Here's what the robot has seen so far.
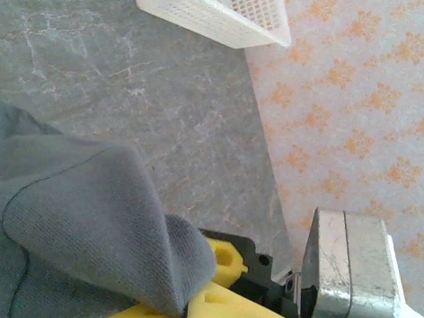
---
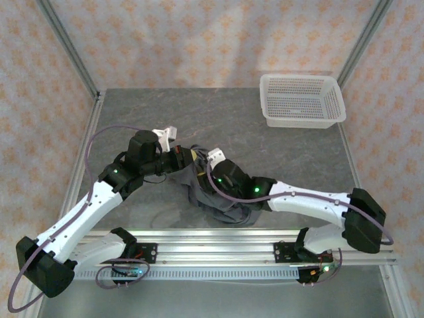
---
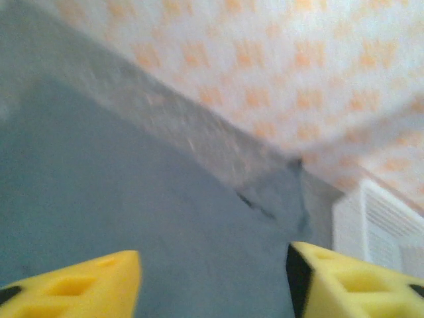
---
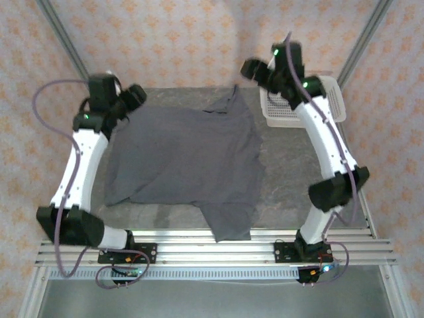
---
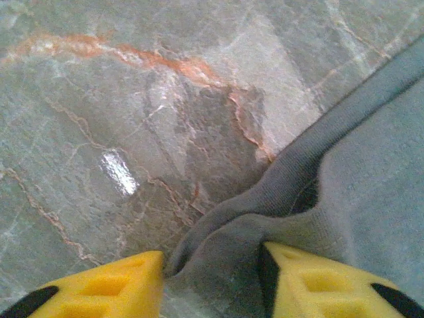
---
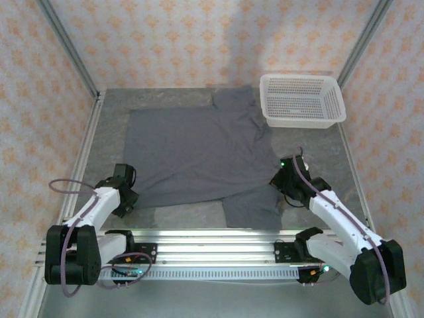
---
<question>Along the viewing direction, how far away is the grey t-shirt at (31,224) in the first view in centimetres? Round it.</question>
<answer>8</answer>
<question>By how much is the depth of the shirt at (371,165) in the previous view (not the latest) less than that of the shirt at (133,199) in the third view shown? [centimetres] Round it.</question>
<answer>32</answer>
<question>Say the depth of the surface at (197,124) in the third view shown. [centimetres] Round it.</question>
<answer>52</answer>
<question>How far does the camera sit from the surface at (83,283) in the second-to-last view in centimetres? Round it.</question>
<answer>7</answer>
